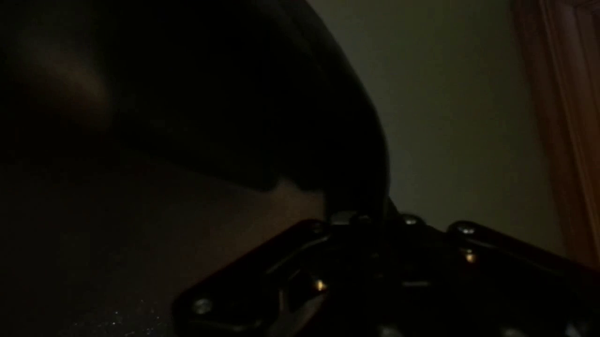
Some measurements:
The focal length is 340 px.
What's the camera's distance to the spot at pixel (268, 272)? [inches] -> The z-distance from the camera to the spot at pixel (268, 272) is 3.8 in.
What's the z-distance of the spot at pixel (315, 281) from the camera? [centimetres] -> The spot at pixel (315, 281) is at a depth of 12.3 cm.
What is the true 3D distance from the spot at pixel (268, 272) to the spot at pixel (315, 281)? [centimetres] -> distance from the spot at pixel (268, 272) to the spot at pixel (315, 281) is roughly 3.1 cm
